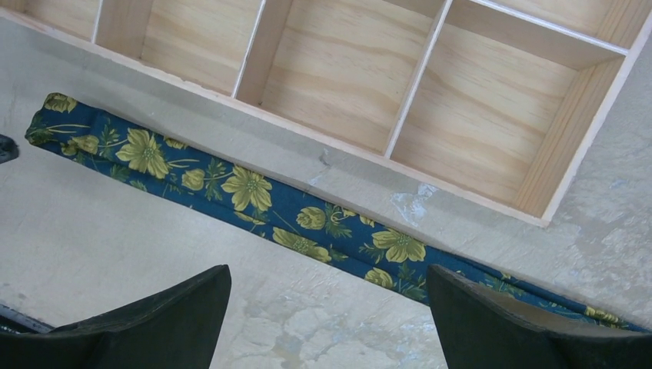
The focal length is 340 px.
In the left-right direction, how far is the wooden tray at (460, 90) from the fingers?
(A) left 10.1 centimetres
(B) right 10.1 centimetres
B
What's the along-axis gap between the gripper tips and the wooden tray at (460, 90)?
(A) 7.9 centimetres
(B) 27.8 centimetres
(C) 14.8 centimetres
C
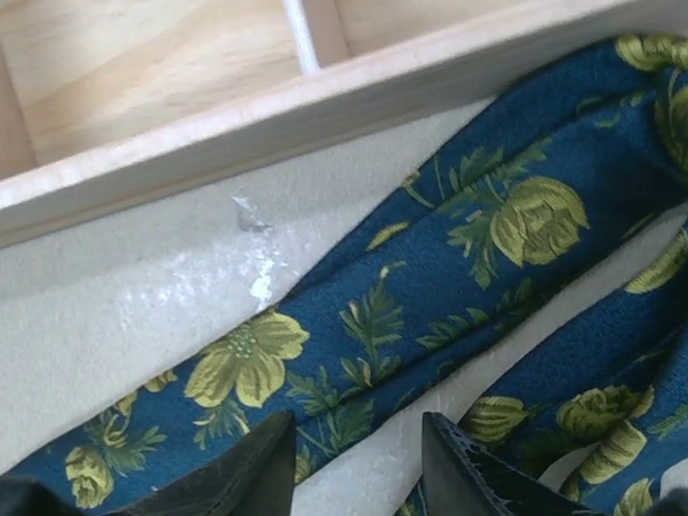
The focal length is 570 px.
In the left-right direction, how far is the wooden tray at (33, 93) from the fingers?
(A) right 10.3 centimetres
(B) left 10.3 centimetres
B
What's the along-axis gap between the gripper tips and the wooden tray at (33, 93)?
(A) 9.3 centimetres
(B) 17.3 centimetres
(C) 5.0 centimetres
A
